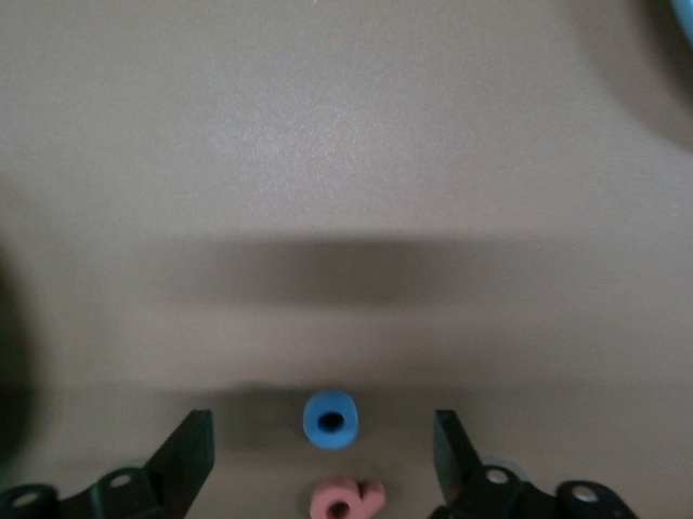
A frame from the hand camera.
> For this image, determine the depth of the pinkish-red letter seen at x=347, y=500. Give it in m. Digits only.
0.193
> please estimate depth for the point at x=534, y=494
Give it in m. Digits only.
0.107
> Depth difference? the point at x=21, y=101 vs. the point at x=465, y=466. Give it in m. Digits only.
0.054
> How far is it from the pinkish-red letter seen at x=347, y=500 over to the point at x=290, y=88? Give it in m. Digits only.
0.185
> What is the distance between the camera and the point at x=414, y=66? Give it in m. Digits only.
0.173
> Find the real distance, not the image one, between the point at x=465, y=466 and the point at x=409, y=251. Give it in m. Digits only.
0.092
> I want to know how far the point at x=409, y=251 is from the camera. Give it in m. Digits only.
0.184
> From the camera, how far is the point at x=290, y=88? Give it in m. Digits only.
0.173
